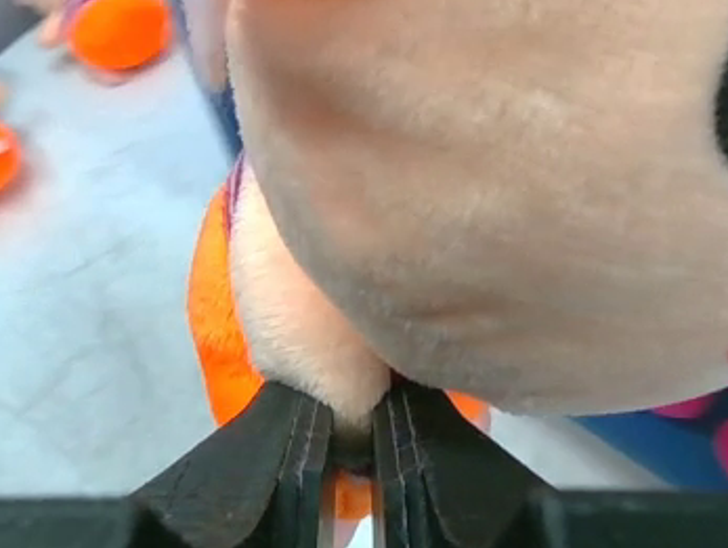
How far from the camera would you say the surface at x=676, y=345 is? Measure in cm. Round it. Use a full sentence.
Relative to the camera, the surface at x=676, y=345 sits at a depth of 10 centimetres.
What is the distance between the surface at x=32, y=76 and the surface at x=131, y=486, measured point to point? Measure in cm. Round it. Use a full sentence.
The distance separating the surface at x=32, y=76 and the surface at x=131, y=486 is roughly 41 centimetres.
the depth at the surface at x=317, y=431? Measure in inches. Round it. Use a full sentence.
The surface at x=317, y=431 is at a depth of 4 inches.
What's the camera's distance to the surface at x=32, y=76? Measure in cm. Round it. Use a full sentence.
The camera is separated from the surface at x=32, y=76 by 75 centimetres.
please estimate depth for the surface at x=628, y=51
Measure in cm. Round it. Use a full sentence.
From where the picture was taken, the surface at x=628, y=51 is about 7 centimetres away.
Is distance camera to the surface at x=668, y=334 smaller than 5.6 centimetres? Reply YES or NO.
NO.
